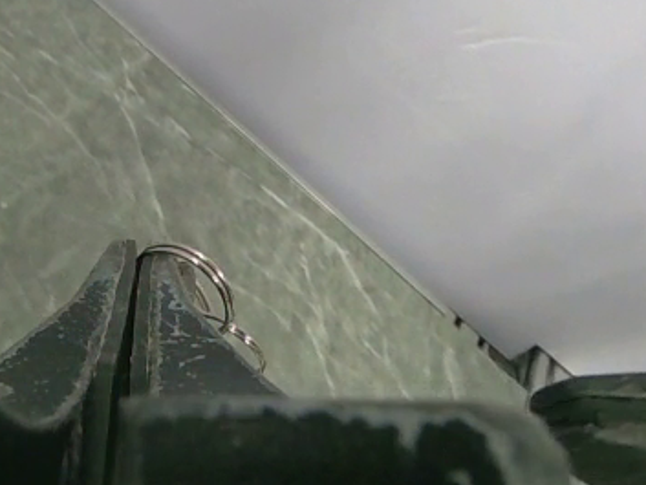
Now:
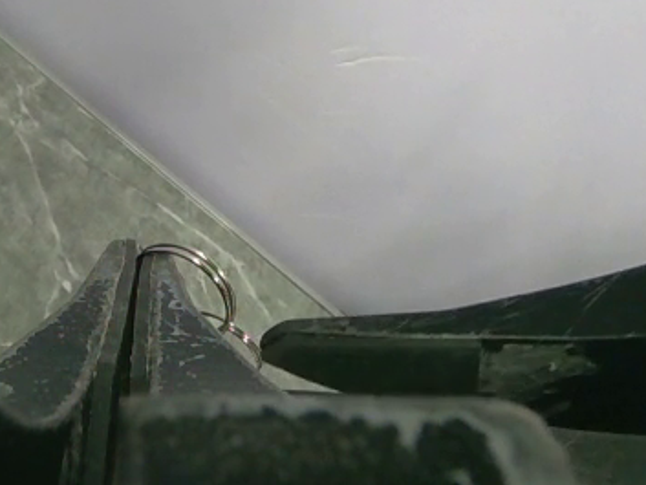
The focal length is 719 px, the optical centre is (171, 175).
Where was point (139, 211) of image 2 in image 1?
[243, 192]
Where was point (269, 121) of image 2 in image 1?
[382, 105]
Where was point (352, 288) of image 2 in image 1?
[463, 284]
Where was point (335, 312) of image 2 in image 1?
[443, 308]
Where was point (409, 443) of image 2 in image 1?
on the gripper
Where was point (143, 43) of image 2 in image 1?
[252, 20]
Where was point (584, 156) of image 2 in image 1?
out of view
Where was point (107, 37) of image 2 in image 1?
[214, 14]
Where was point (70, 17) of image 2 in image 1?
out of view
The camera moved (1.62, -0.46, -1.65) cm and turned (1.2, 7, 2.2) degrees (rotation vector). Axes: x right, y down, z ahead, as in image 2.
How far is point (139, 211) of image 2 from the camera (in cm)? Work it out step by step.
In image 1: (243, 192)
Lens distortion: small
With the camera's turn undone = (243, 192) rotated by (-1.2, -7, -2.2) degrees = (156, 206)
Disparity in x = 156 - 139 = 17 px
Pixels from centre = 156 - 171 = -15 px
Depth = (focal length * move right - pixels from centre * move ahead) / disparity = (719 * 1.62 - (-15) * (-1.65)) / 17 = (1164.78 - 24.75) / 17 = 1140.03 / 17 = 67.1 cm
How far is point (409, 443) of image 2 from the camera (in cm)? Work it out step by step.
In image 1: it moves with the camera, so can't triangulate
Estimated depth ≈ 3.8 cm
